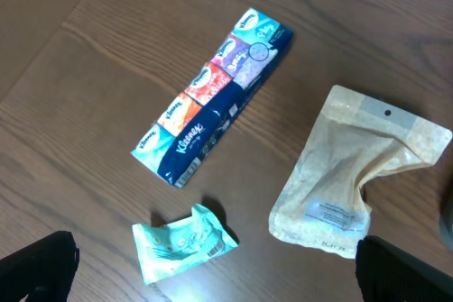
Relative to the point where the closed fingertips meet, find the position of the teal packet along the camera axes x right, y down, z forward. Give the answer in cm. [-3.9, 8.9, 28.2]
If the gripper had to move its fingertip point to the beige pouch, what x, y, z displacement in cm along the camera axes (x right, y down, z forward) would that be? [17.2, 0.5, 25.5]
Where does the tissue pack lie, in cm, relative to the point between the gripper's closed fingertips? Use camera axes x right, y down, z forward. [-0.1, -9.7, 28.7]
